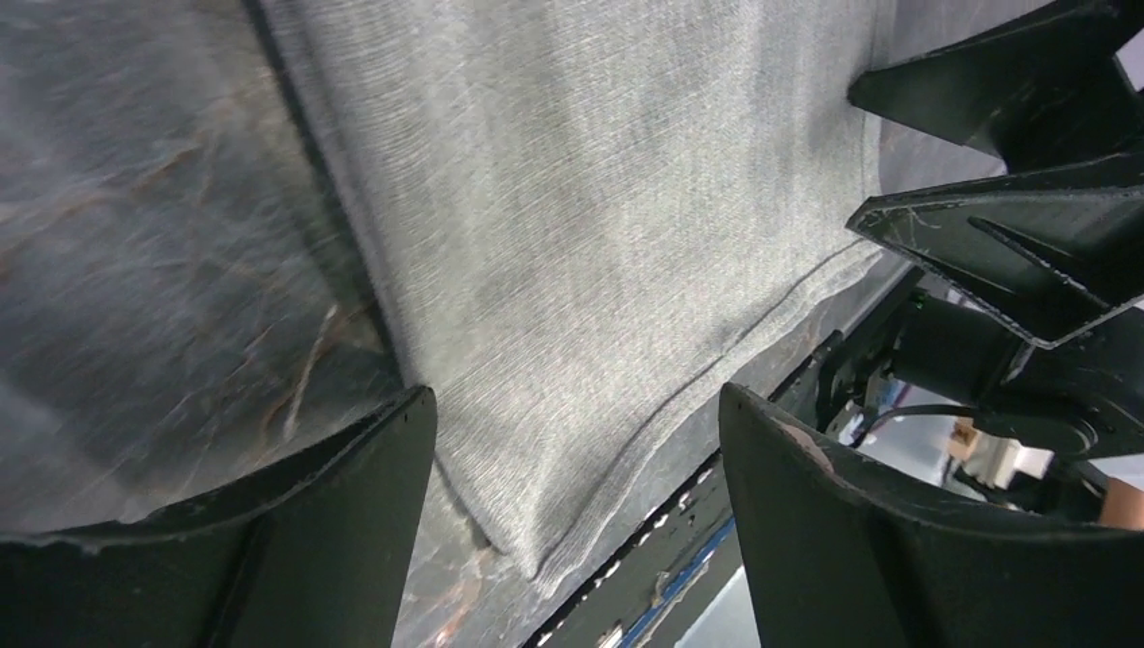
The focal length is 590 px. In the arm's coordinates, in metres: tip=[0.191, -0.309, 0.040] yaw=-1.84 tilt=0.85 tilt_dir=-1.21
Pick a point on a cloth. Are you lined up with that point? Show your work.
Cloth: at (602, 155)
Spot straight below the gripper: (505, 359)
Gap right in the image ≈ 0.037 m
Gap up in the image ≈ 0.054 m
Image right, in the arm's axes = (cos(yaw), sin(yaw)) = (cos(-1.84), sin(-1.84)) = (-0.266, -0.964)
Image up, in the arm's axes = (-sin(yaw), cos(yaw)) = (0.964, -0.266)
Move = gap right * image right + gap up * image up = 0.037 * (-0.266, -0.964) + 0.054 * (0.964, -0.266) = (0.042, -0.050) m
Goal = tip + move = (0.191, -0.309) + (0.042, -0.050) = (0.233, -0.359) m
Distance to move = sqrt(0.042^2 + (-0.050)^2) = 0.065 m
Lined up (within 0.02 m)? 0.065 >= 0.02, so no
